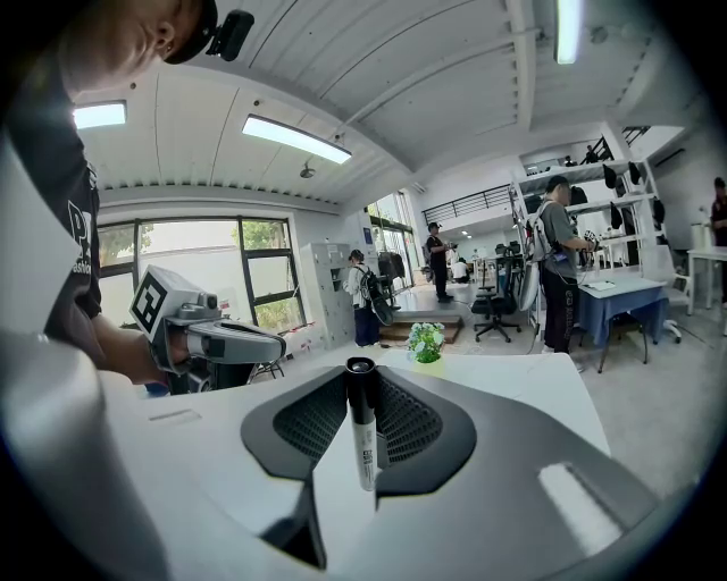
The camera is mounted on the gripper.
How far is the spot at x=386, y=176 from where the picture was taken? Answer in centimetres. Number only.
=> 283.3
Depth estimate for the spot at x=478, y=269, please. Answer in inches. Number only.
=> 187.4
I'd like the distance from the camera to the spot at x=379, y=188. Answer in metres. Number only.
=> 3.033
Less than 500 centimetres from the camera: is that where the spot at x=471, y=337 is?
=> yes
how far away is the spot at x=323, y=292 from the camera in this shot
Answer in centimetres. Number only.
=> 285.9
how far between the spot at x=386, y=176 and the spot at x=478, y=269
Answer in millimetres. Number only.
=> 4020
